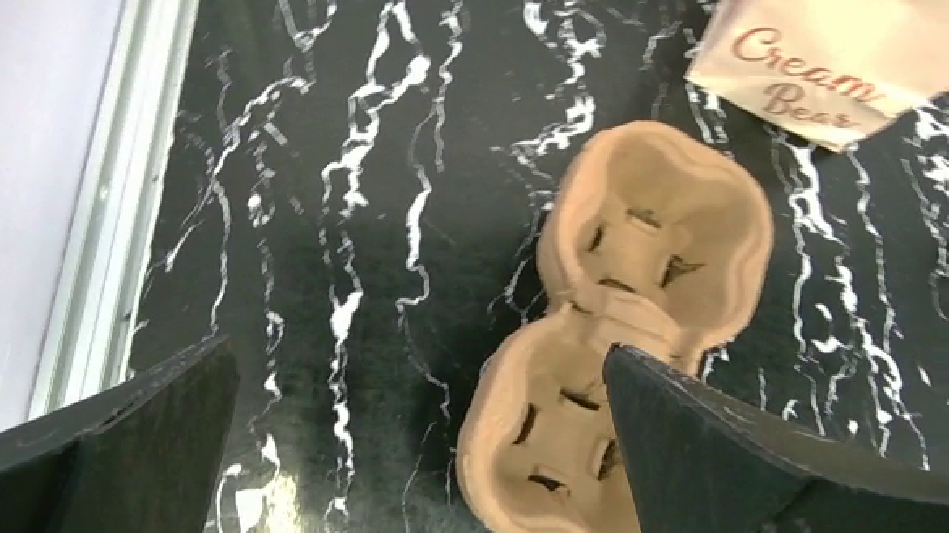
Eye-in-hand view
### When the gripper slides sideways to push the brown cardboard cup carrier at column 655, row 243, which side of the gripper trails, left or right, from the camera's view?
left

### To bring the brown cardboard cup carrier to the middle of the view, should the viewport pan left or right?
right

